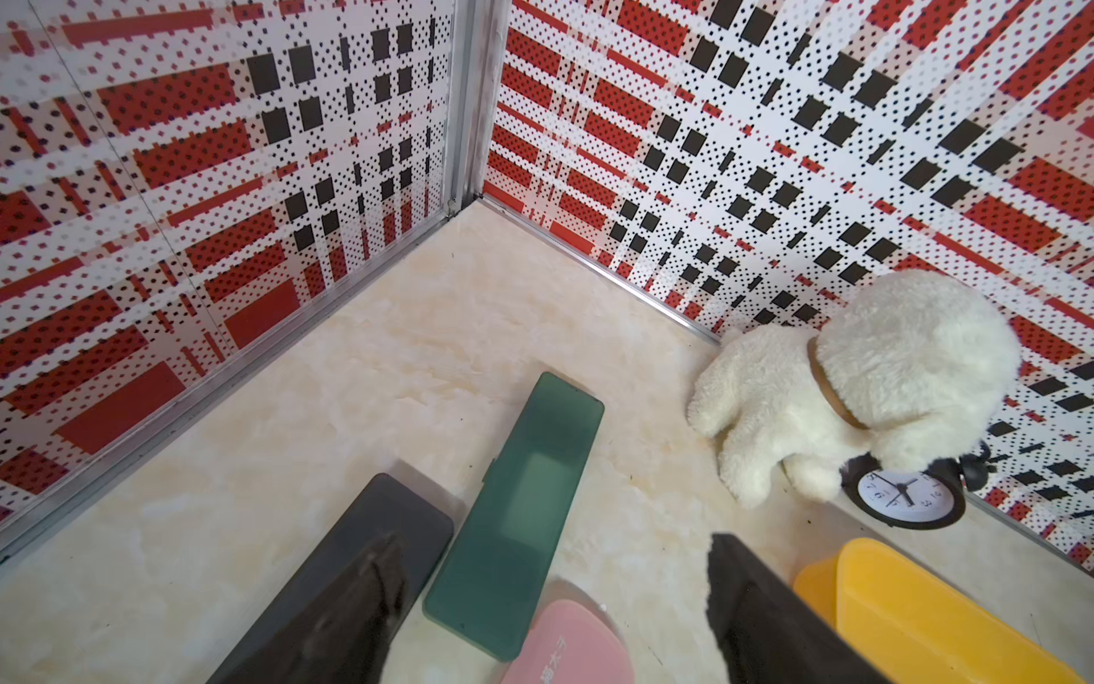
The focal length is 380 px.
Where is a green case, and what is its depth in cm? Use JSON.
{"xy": [488, 585], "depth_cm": 25.8}
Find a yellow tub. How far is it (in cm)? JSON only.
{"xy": [929, 637], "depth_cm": 33.4}
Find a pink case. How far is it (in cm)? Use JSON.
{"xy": [571, 651], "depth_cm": 25.8}
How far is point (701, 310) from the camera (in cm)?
53.7
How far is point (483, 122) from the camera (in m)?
0.483
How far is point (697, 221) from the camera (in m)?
0.464
